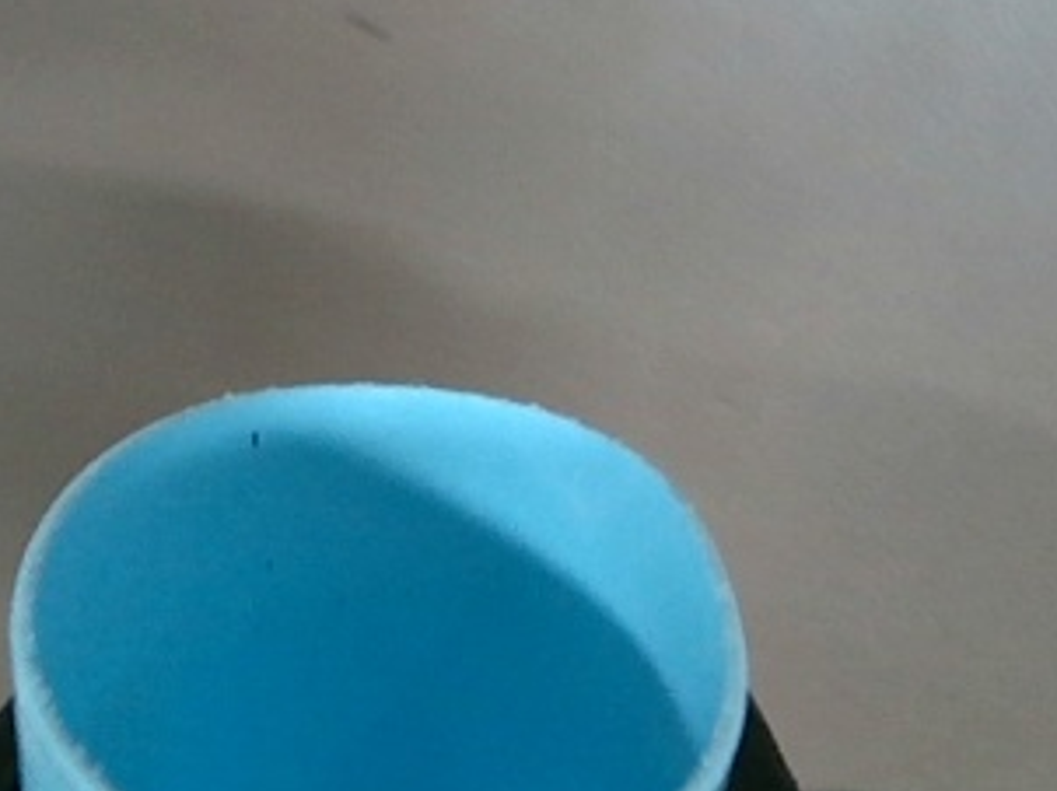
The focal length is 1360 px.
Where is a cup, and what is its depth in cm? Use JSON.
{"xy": [379, 670], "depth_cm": 17.2}
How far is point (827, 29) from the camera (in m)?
0.260
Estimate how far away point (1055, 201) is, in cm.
26.5
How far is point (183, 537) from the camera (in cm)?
15.3
